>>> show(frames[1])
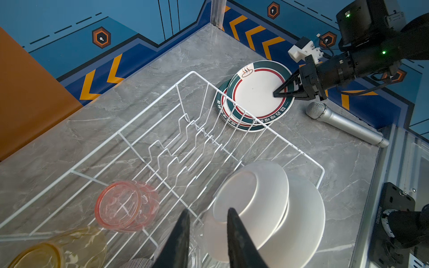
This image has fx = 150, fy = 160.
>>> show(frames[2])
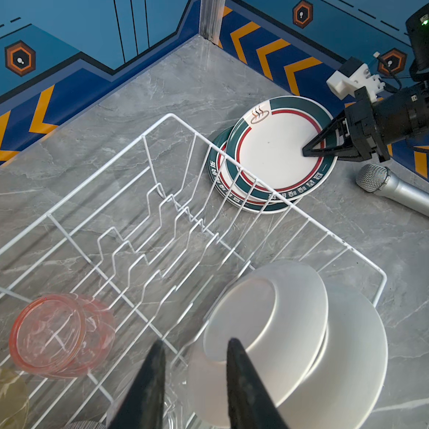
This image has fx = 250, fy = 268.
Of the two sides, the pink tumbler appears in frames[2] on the left.
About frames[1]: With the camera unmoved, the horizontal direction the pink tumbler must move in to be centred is right.
